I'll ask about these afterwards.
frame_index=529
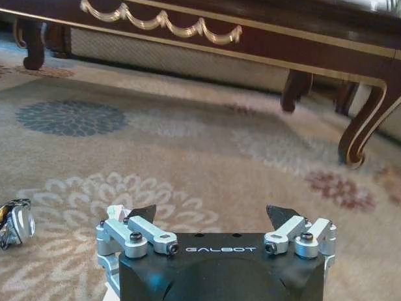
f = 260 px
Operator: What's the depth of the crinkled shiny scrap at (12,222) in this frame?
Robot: Roughly 0.381m
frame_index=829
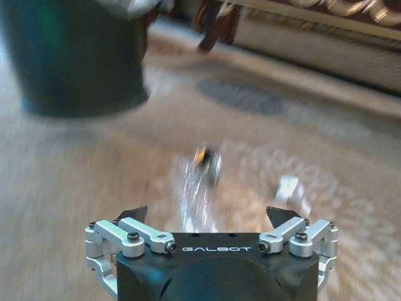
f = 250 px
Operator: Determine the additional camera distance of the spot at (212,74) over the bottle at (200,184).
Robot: Roughly 0.720m
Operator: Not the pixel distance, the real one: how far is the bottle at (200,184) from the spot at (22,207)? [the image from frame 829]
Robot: Roughly 0.278m
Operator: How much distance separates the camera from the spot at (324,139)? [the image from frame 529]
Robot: Roughly 1.227m
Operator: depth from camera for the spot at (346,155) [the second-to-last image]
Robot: Roughly 0.960m
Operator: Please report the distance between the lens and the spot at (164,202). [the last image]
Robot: Roughly 0.408m
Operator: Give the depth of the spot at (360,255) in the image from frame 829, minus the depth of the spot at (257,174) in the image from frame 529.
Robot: -0.378m
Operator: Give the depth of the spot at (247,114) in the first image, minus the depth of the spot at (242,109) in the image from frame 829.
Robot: 0.520m
